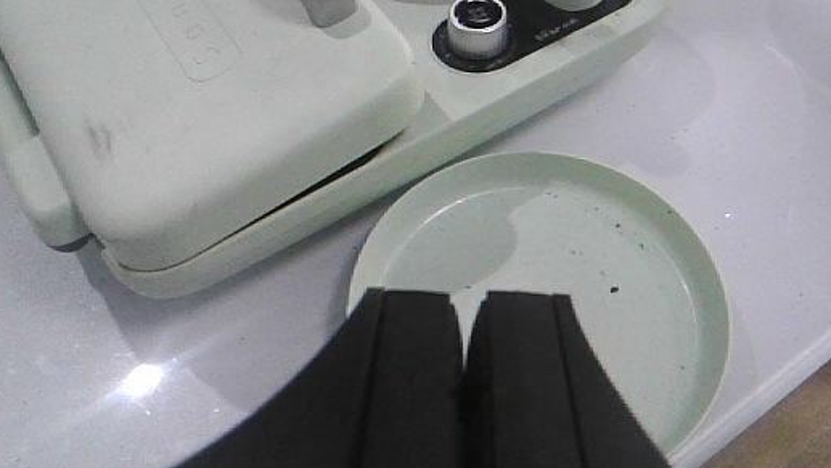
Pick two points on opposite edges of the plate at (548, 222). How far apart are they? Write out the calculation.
Physical size ≈ 17.9 cm
Edges: (398, 200), (727, 351)
Size in the image = √((727 - 398)² + (351 - 200)²) = 362 px
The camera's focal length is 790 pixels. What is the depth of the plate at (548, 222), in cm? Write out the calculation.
Distance from the camera = focal length × physical size / size in the image = 790 × 17.9 / 362 = 39.1 cm
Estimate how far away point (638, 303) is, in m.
0.401
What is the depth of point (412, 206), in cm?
42.2
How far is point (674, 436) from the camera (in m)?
0.353
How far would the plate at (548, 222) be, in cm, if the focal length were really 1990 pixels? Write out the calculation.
Distance from the camera = focal length × physical size / size in the image = 1990 × 17.9 / 362 = 98.4 cm
